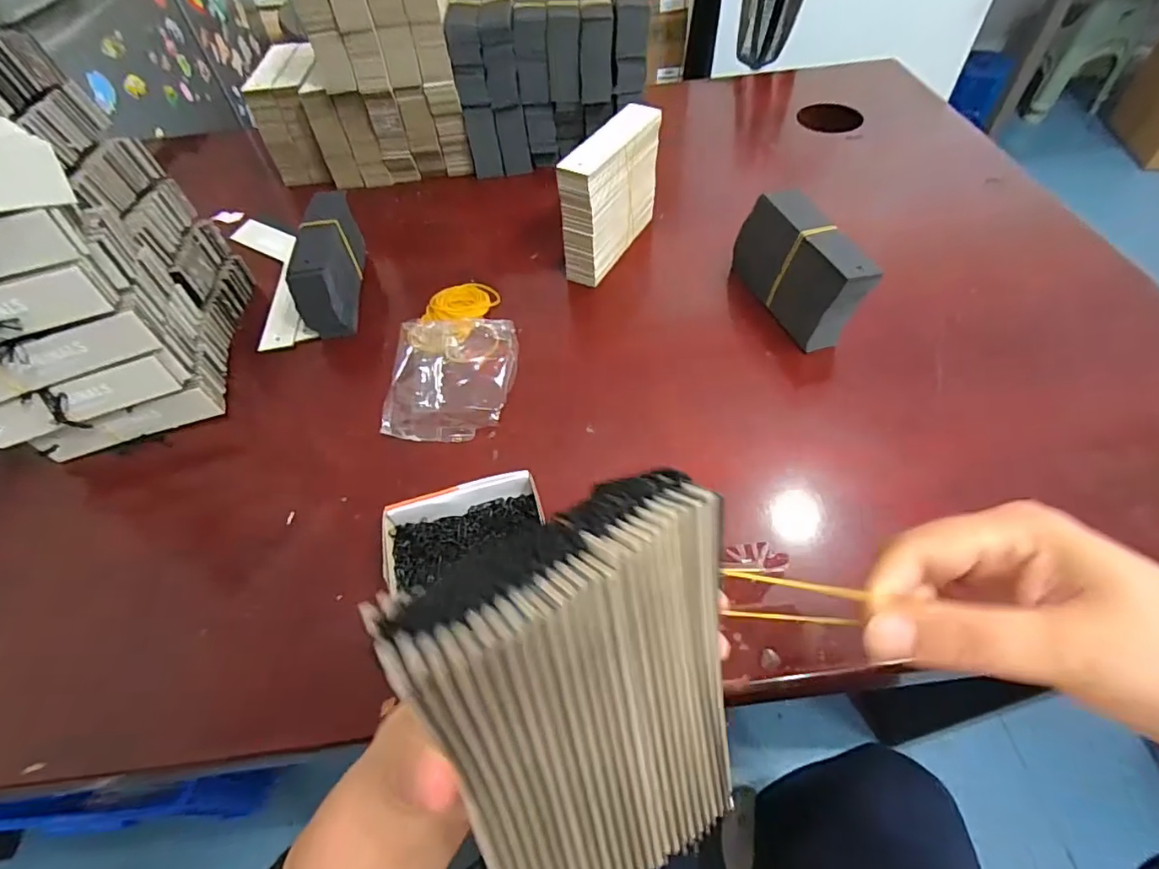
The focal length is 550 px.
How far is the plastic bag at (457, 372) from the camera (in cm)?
44.2
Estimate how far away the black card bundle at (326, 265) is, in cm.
51.3
